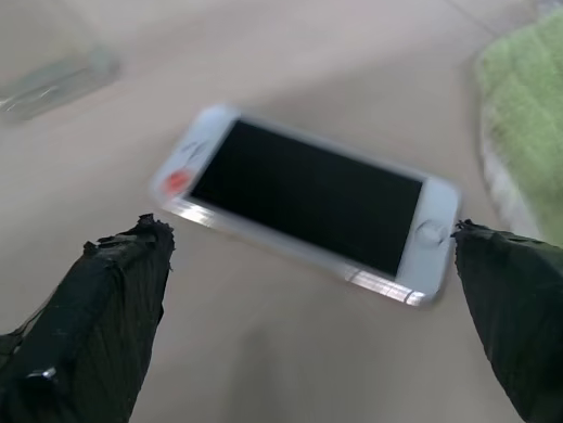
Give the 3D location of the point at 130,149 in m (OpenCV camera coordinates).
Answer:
(-0.067, -0.028, 0.189)

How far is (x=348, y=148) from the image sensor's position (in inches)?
7.48

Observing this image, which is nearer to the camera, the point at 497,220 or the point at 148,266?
the point at 148,266

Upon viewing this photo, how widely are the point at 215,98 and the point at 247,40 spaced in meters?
0.05

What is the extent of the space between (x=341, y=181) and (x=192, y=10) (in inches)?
5.70

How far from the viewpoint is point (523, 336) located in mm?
74

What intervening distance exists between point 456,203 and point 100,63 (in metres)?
0.19

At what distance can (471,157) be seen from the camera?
0.19 metres

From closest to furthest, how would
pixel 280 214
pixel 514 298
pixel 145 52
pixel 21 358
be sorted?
pixel 21 358 → pixel 514 298 → pixel 280 214 → pixel 145 52

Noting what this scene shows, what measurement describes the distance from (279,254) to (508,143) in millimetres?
110

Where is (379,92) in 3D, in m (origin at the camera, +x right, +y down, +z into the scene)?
(0.048, -0.059, 0.212)

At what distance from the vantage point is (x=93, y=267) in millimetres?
70

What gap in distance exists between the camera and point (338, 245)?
163mm

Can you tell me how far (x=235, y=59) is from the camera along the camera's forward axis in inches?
8.75

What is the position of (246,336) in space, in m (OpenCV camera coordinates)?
(-0.012, 0.042, 0.144)

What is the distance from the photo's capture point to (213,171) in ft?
0.59

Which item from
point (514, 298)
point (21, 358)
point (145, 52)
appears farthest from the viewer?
point (145, 52)

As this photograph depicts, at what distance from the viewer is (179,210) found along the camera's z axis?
172 millimetres

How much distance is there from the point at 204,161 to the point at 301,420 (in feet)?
0.35

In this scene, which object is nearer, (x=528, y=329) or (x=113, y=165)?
(x=528, y=329)

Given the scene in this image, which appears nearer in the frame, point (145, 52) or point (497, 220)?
point (497, 220)

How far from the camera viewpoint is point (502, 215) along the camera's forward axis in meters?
0.18
